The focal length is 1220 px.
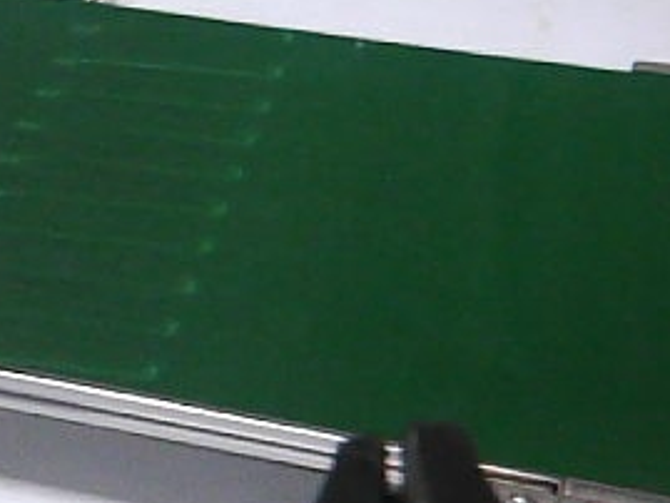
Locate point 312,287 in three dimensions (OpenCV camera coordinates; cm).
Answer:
(-0.6, 1.0, 35.5)

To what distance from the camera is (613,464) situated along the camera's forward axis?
31.2 centimetres

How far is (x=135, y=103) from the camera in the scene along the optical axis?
15.99 inches

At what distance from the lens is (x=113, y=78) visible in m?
0.414

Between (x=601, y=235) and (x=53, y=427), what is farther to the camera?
(x=53, y=427)

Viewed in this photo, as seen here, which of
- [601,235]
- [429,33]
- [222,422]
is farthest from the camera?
[429,33]

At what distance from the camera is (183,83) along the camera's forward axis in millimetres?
409

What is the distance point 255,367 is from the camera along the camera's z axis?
1.117 ft

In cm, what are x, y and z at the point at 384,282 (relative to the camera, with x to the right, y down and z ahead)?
(1.4, 0.9, 35.3)

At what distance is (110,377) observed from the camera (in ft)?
1.126

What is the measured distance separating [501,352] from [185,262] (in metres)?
0.098

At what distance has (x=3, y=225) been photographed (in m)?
0.380

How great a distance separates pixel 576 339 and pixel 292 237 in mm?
89

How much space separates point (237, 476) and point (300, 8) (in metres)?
0.221

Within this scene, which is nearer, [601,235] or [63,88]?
[601,235]

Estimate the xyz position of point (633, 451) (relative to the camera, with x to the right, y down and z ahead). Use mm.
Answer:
(76, 51, 314)

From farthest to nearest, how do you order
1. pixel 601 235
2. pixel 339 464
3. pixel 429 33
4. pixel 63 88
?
pixel 429 33, pixel 63 88, pixel 601 235, pixel 339 464

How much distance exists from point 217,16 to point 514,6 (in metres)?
0.129

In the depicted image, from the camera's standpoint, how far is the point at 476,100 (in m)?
0.392

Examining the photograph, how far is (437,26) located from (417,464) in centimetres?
42.6

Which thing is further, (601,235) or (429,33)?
(429,33)

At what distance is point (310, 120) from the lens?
1.293ft

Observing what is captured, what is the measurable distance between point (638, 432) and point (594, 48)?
0.739 ft
